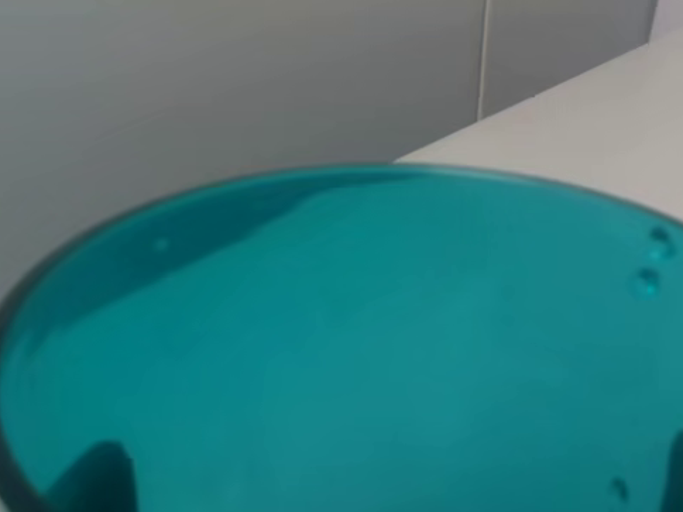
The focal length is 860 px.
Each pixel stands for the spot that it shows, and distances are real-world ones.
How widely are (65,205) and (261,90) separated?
118 mm

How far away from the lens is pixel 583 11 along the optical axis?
625mm

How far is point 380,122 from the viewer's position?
0.531m

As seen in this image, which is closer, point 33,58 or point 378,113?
point 33,58

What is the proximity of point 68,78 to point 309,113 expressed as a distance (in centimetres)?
14.6

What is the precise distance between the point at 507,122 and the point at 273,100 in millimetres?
128

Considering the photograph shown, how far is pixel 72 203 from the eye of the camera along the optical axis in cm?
40.9

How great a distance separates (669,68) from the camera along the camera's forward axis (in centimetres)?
51.8

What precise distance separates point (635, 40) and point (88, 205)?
0.474 metres

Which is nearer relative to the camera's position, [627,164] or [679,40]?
[627,164]

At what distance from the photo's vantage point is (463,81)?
22.29 inches

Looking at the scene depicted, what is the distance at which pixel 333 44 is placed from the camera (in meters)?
0.476

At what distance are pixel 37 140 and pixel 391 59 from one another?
218 millimetres

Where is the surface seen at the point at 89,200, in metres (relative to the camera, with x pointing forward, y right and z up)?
(0.415, -0.121, 0.026)

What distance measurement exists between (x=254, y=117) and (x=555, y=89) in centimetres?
16.6

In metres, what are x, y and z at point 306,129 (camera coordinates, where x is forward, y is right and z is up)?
(0.491, -0.020, 0.073)

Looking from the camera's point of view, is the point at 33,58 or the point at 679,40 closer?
the point at 33,58

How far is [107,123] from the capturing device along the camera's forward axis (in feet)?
1.324

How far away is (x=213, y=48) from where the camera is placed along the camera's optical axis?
42.4 cm

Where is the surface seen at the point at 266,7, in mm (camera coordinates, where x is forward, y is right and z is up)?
(434, -38, 125)

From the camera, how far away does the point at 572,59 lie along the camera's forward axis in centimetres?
63.9
